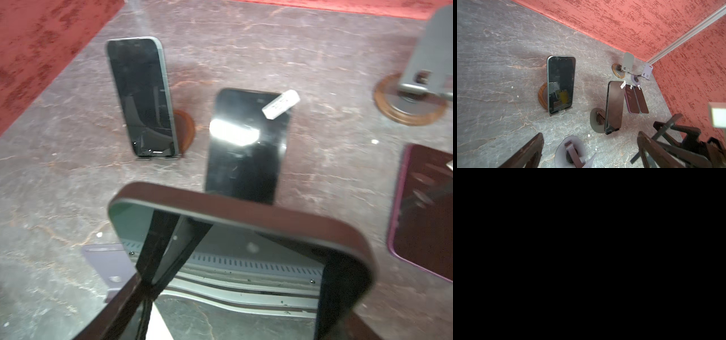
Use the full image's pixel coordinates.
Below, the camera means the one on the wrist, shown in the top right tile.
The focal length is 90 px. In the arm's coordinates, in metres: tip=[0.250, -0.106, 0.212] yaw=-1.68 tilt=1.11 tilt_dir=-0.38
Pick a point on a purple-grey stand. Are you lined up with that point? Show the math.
Purple-grey stand: at (570, 152)
Going straight down, the gripper lands at: (551, 145)
Error right in the picture ≈ 0.048 m
Error up in the picture ≈ -0.015 m
Picture right, in the arm's axes = (cos(yaw), sin(yaw)) = (cos(-1.68), sin(-1.68)) = (-0.109, -0.994)
Picture up, in the arm's axes = (-sin(yaw), cos(yaw)) = (0.994, -0.109)
Move = error right · picture right + error up · picture up = 0.048 · (-0.109, -0.994) + (-0.015) · (0.994, -0.109) = (-0.020, -0.046) m
Target = tip + move = (0.250, -0.106) + (-0.020, -0.046) = (0.230, -0.152) m
Length of the move = √((-0.020)² + (-0.046)²) = 0.050 m
Lined up (within 0.02 m)? 0.050 ≥ 0.02, so no
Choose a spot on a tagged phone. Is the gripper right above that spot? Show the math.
Tagged phone: at (615, 107)
Going straight down, the gripper lands at: (551, 145)
Error right in the picture ≈ 0.148 m
Error up in the picture ≈ 0.089 m
Picture right, in the arm's axes = (cos(yaw), sin(yaw)) = (cos(-1.68), sin(-1.68)) = (-0.109, -0.994)
Picture up, in the arm's axes = (-sin(yaw), cos(yaw)) = (0.994, -0.109)
Move = error right · picture right + error up · picture up = 0.148 · (-0.109, -0.994) + 0.089 · (0.994, -0.109) = (0.072, -0.157) m
Target = tip + move = (0.250, -0.106) + (0.072, -0.157) = (0.322, -0.263) m
Length of the move = √(0.072² + (-0.157)²) = 0.173 m
Lined up (within 0.02 m)? 0.173 ≥ 0.02, so no
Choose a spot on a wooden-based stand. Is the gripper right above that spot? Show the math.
Wooden-based stand: at (540, 96)
Going straight down, the gripper lands at: (551, 145)
Error right in the picture ≈ -0.055 m
Error up in the picture ≈ 0.116 m
Picture right, in the arm's axes = (cos(yaw), sin(yaw)) = (cos(-1.68), sin(-1.68)) = (-0.109, -0.994)
Picture up, in the arm's axes = (-sin(yaw), cos(yaw)) = (0.994, -0.109)
Move = error right · picture right + error up · picture up = -0.055 · (-0.109, -0.994) + 0.116 · (0.994, -0.109) = (0.121, 0.042) m
Target = tip + move = (0.250, -0.106) + (0.121, 0.042) = (0.371, -0.064) m
Length of the move = √(0.121² + 0.042²) = 0.128 m
Lined up (within 0.02 m)? 0.128 ≥ 0.02, so no
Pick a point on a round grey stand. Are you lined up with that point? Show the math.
Round grey stand: at (595, 120)
Going straight down, the gripper lands at: (551, 145)
Error right in the picture ≈ 0.136 m
Error up in the picture ≈ 0.071 m
Picture right, in the arm's axes = (cos(yaw), sin(yaw)) = (cos(-1.68), sin(-1.68)) = (-0.109, -0.994)
Picture up, in the arm's axes = (-sin(yaw), cos(yaw)) = (0.994, -0.109)
Move = error right · picture right + error up · picture up = 0.136 · (-0.109, -0.994) + 0.071 · (0.994, -0.109) = (0.056, -0.143) m
Target = tip + move = (0.250, -0.106) + (0.056, -0.143) = (0.306, -0.249) m
Length of the move = √(0.056² + (-0.143)²) = 0.154 m
Lined up (within 0.02 m)? 0.154 ≥ 0.02, so no
